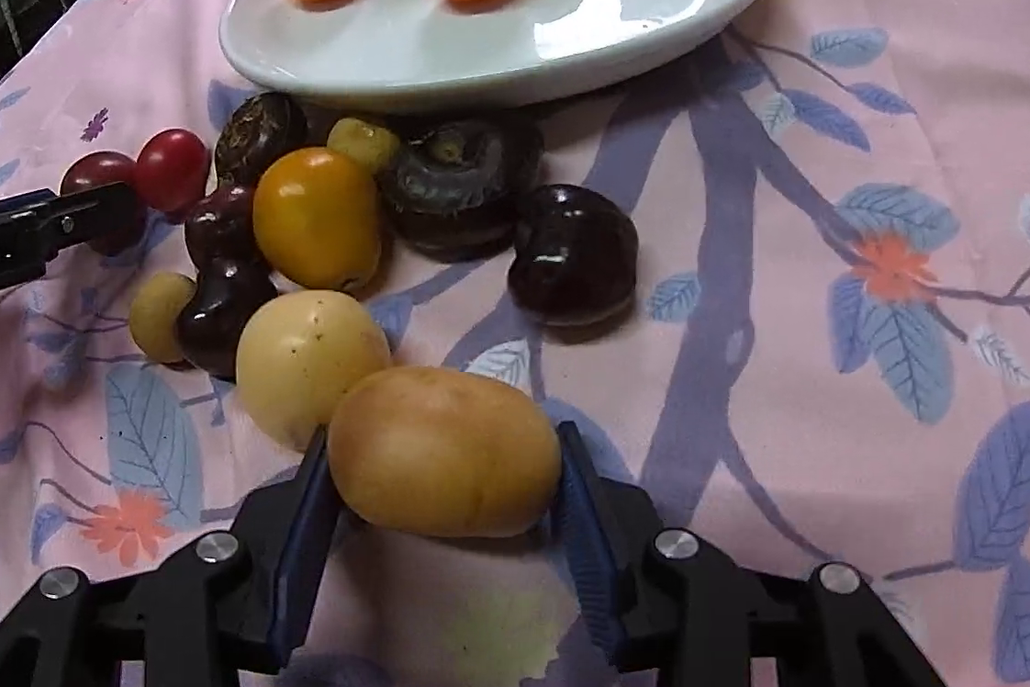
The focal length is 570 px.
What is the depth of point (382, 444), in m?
0.095
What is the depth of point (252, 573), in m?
0.074
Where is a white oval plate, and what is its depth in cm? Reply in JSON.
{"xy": [552, 37], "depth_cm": 19.9}
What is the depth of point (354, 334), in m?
0.125
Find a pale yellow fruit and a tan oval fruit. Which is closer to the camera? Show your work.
Pale yellow fruit: at (308, 358), depth ≈ 11.9 cm
Tan oval fruit: at (446, 450), depth ≈ 9.4 cm
Compare the depths: 9.4 < 11.9
Closer to the camera: tan oval fruit
